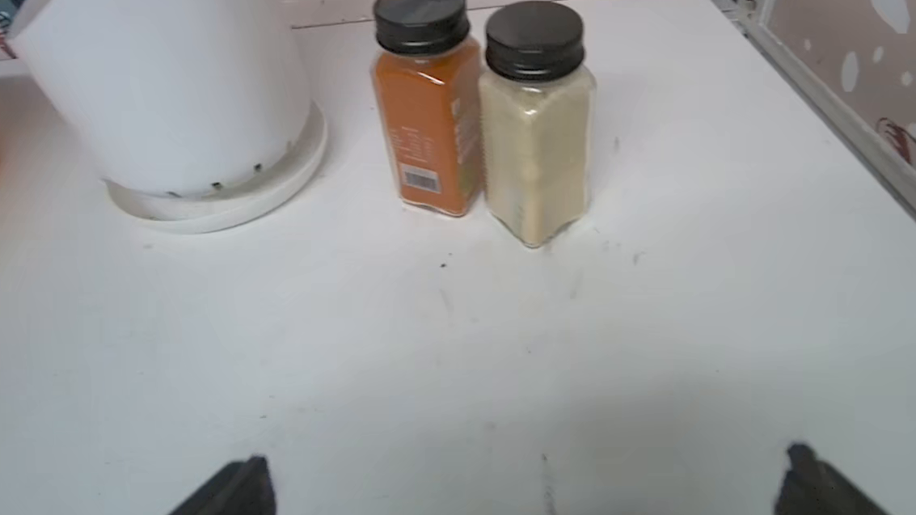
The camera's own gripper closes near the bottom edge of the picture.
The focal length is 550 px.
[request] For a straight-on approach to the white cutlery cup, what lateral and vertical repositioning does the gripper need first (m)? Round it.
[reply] left by 0.16 / up by 0.02
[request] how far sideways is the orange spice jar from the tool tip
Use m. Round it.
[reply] left by 0.05
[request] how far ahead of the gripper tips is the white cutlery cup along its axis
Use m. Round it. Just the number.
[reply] 0.18
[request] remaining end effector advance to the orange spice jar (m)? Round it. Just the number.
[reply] 0.18
